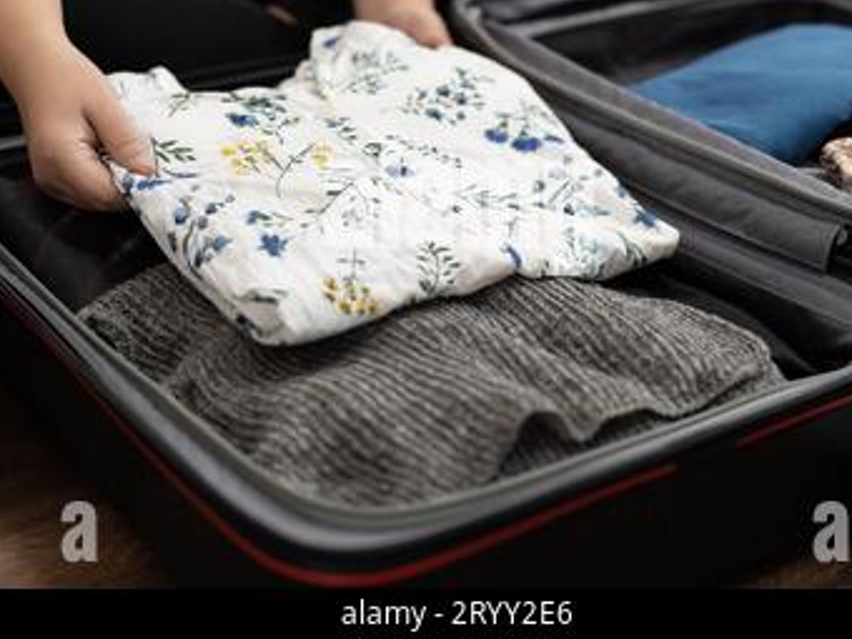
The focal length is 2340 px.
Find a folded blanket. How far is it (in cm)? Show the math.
Location: (437, 382)
Edge pixels: (91, 327), (778, 377)
Span in the image = √((778 - 91)² + (377 - 327)²) = 689 px
Real span ≈ 32.4 cm
Distance from the camera = focal length · real span / span in the image = 2340 · 32.4 / 689 = 110.0 cm
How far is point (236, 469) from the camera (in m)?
1.028
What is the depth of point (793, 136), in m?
1.353
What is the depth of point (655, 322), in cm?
114.3
